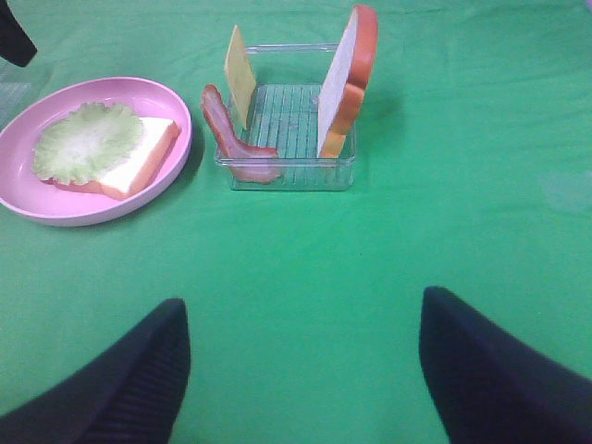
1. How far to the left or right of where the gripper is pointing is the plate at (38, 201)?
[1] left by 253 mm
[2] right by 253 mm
1
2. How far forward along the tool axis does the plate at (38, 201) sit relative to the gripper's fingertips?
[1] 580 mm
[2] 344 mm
2
